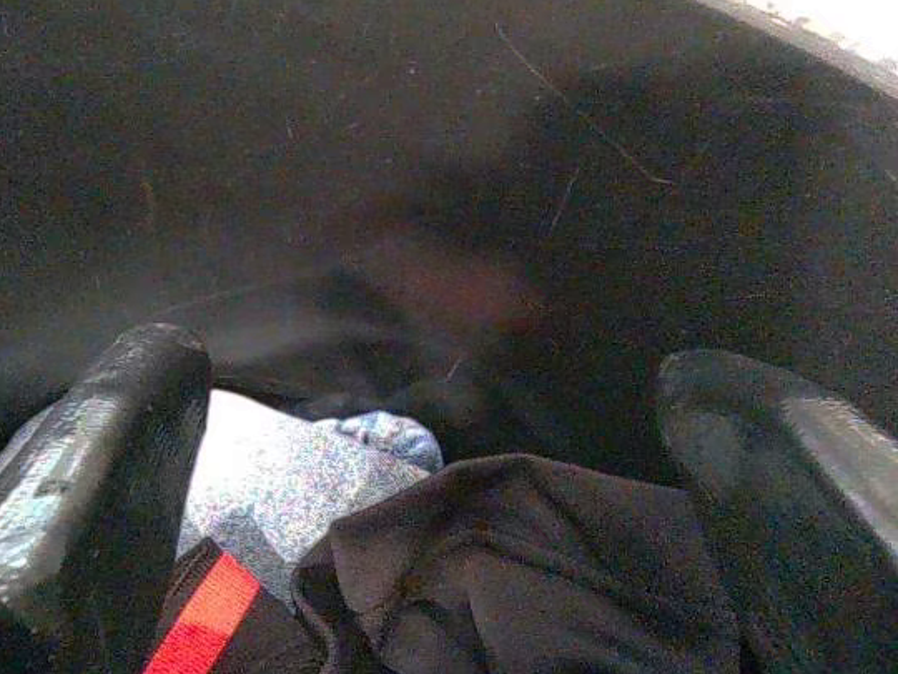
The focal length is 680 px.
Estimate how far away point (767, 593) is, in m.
0.07
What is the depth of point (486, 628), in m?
0.16
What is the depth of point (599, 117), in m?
0.13
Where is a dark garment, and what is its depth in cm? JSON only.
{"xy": [516, 576], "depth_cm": 16.8}
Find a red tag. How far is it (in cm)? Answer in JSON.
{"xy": [212, 614], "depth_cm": 18.2}
